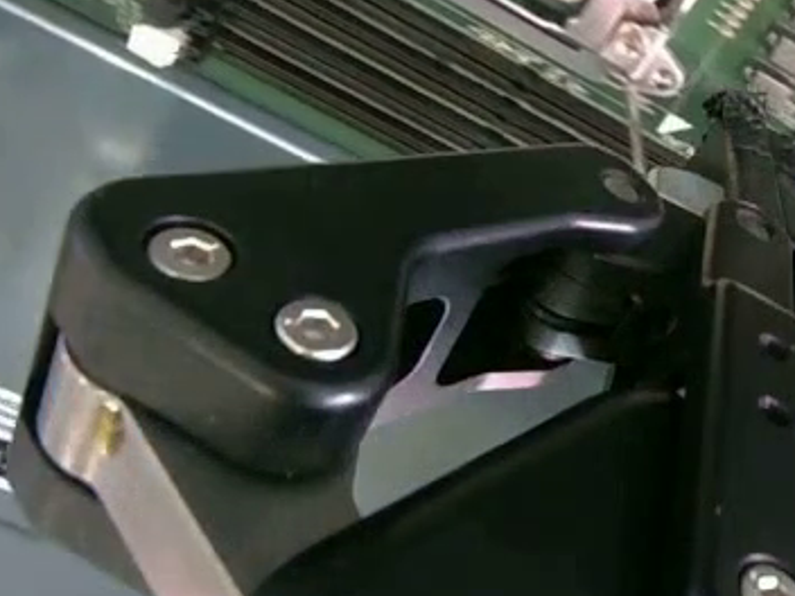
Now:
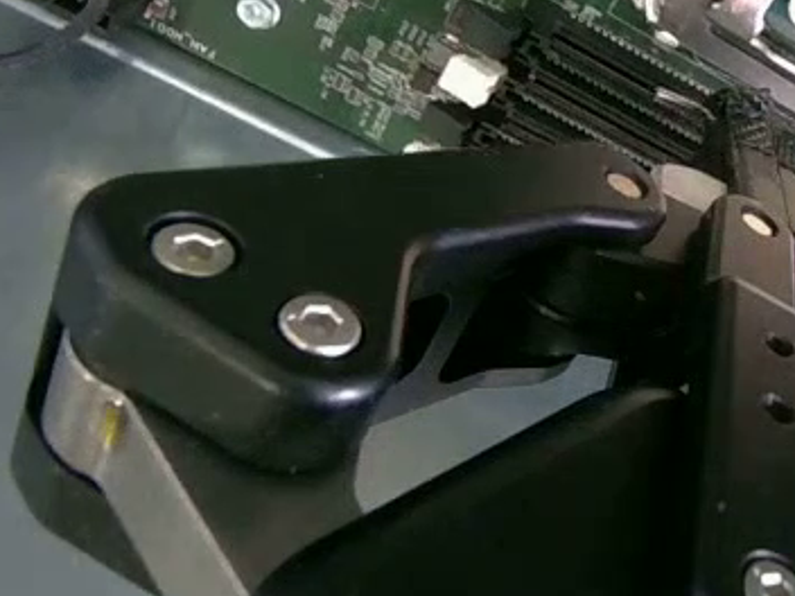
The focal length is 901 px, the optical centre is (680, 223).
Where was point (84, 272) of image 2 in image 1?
on the gripper
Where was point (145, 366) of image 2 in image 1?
on the gripper
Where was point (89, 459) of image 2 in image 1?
on the gripper
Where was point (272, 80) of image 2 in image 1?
out of view
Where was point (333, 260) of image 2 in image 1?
on the gripper
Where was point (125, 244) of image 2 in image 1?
on the gripper
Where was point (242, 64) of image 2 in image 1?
out of view
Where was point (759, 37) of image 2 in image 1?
out of view
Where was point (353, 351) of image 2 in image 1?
on the gripper
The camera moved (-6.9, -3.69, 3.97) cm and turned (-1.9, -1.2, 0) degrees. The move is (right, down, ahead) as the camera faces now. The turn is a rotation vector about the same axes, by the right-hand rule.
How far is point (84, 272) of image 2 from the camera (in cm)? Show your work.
Match in image 1: it moves with the camera, so can't triangulate
Depth ≈ 6.8 cm
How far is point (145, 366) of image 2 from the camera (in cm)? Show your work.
Match in image 1: it moves with the camera, so can't triangulate
Depth ≈ 6.9 cm
